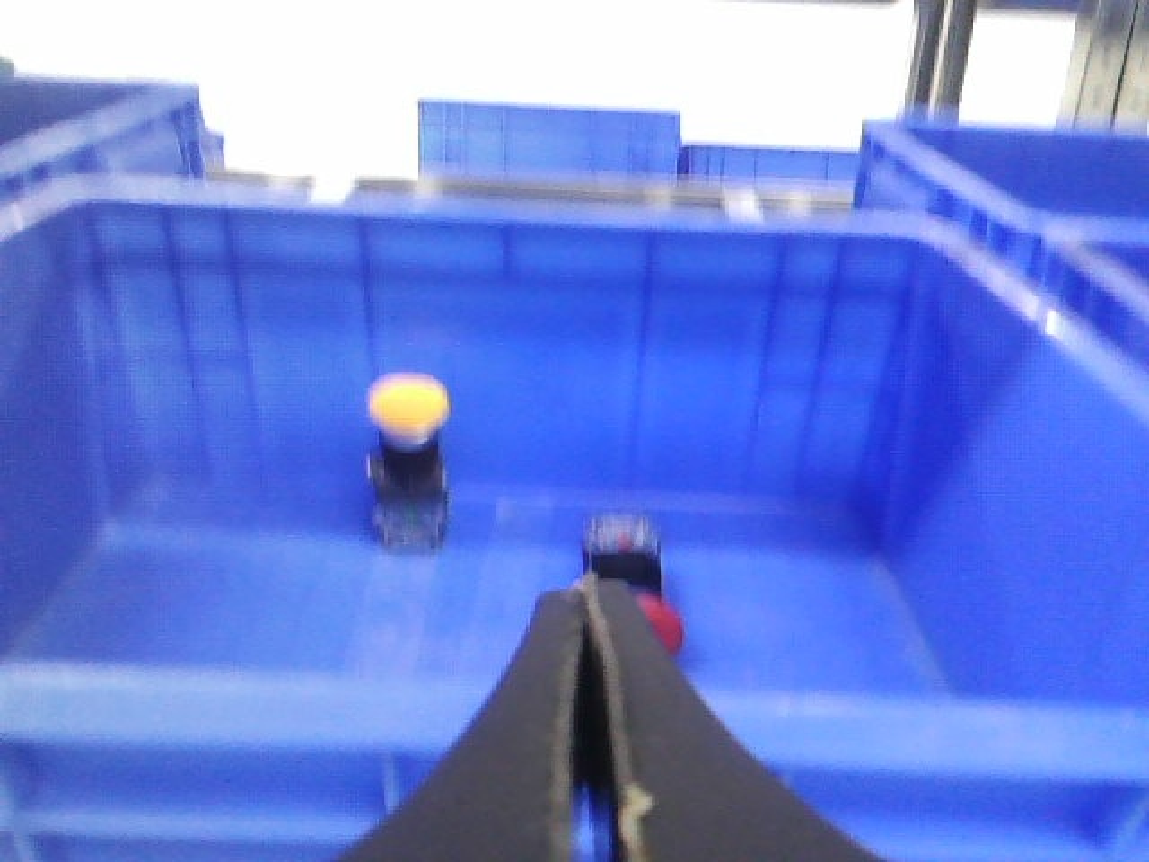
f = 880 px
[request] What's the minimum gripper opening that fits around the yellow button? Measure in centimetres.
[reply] About 3.8 cm.
